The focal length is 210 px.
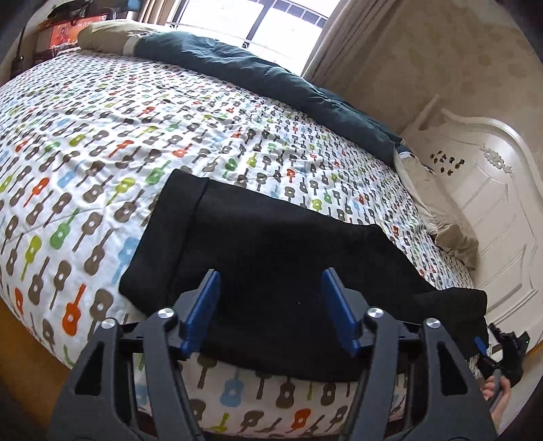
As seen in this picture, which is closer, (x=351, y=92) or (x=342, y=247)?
(x=342, y=247)

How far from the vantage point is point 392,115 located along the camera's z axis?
131.6cm

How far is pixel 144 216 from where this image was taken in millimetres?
182

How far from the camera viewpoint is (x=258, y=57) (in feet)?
2.073

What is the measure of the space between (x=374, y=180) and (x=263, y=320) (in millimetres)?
569

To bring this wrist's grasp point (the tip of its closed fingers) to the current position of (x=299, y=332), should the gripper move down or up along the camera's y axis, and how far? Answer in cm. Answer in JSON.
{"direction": "down", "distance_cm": 7.1}

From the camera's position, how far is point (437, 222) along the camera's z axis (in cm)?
51.6

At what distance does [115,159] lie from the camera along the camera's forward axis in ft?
0.653

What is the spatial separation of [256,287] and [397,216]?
1.595 feet

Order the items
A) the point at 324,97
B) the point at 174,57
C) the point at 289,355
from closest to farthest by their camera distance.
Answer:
the point at 289,355
the point at 174,57
the point at 324,97

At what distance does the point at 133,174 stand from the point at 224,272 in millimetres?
159

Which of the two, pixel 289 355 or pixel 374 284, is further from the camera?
pixel 374 284

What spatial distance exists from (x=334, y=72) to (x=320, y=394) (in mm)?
1736

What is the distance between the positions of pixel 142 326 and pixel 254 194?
19.7 cm

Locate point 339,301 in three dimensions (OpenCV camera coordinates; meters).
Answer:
(0.031, 0.037, 0.085)

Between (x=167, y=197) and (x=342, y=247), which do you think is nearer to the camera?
(x=167, y=197)

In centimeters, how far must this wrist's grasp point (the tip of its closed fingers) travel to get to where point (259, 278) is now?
6.1

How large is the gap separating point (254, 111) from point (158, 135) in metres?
0.301

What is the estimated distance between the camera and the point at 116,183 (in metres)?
0.184

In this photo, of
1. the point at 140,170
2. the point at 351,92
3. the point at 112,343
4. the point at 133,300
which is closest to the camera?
the point at 112,343

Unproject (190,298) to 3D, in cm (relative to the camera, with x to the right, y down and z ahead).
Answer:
(-3.6, 3.5, 8.4)

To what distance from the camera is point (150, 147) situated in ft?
0.787

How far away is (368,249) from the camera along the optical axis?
286 millimetres

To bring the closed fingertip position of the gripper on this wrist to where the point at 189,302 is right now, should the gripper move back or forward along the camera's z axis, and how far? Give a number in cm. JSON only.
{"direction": "back", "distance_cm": 4.9}

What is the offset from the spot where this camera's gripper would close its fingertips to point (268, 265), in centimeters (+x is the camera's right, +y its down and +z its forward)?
(-0.2, 1.0, 6.7)

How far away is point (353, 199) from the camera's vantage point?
1.366 ft

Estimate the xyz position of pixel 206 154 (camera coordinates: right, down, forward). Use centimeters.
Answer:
(-9.7, -9.6, 29.1)
